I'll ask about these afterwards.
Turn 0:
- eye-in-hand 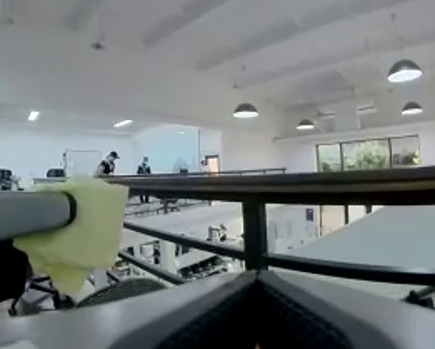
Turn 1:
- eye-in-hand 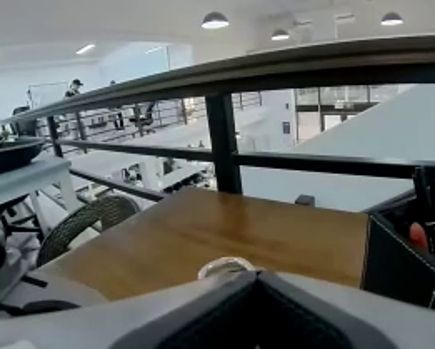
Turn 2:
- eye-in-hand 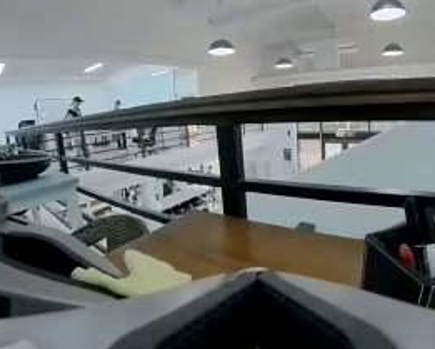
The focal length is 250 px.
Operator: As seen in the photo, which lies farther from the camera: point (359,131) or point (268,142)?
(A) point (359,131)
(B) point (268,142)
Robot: B
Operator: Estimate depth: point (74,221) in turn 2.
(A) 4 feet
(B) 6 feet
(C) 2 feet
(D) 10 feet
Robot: A
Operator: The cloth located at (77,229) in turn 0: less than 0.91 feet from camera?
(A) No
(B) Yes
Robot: B
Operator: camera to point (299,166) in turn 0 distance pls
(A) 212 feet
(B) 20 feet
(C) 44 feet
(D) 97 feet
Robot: B
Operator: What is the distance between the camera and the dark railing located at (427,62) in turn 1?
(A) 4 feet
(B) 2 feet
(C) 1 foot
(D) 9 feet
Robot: C
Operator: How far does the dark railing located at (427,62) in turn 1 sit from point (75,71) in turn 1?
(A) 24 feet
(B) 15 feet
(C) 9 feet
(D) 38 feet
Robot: A
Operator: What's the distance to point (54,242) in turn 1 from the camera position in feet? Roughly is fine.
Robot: 3 feet.
